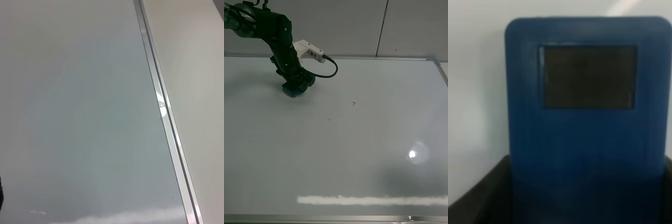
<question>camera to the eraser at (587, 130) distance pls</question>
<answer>10.6 cm</answer>
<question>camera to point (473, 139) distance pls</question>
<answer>16.1 cm</answer>
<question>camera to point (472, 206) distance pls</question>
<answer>9.3 cm</answer>
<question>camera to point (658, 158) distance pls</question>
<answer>10.6 cm</answer>
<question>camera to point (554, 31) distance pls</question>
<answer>10.0 cm</answer>
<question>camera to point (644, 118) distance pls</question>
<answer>10.4 cm</answer>
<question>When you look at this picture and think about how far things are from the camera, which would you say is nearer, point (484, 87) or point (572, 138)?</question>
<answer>Point (572, 138)</answer>
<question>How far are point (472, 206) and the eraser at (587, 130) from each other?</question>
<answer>4.7 cm</answer>
